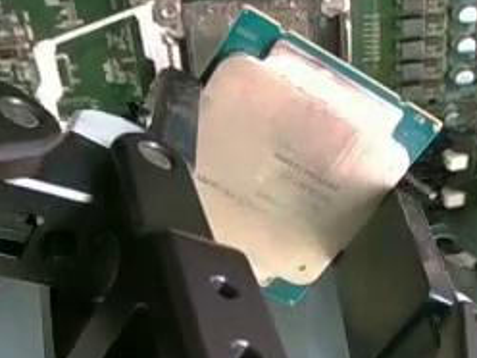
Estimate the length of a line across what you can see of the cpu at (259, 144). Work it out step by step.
True size ≈ 4.1 cm
Endpoints: (198, 106), (371, 215)
Size in pixels = √((371 − 198)² + (215 − 106)²) = 204 px
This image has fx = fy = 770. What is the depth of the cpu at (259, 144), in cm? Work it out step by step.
Distance from the camera = focal length × true size / size in pixels = 770 × 4.1 / 204 = 15.5 cm
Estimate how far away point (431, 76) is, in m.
0.344
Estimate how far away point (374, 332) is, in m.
0.136
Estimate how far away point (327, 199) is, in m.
0.152
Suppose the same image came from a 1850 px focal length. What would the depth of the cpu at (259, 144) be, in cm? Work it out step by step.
Distance from the camera = focal length × true size / size in pixels = 1850 × 4.1 / 204 = 37.2 cm
